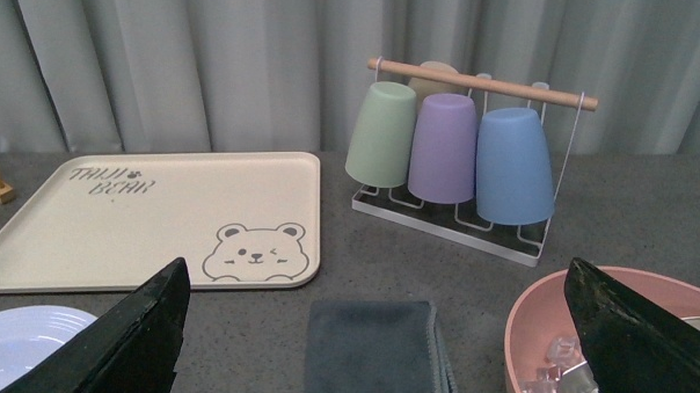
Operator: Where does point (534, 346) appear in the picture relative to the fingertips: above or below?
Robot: below
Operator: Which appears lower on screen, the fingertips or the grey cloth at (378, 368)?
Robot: the grey cloth at (378, 368)
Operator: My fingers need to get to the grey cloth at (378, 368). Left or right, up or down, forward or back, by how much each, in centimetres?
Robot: right by 3.2; down by 27.0; forward by 17.4
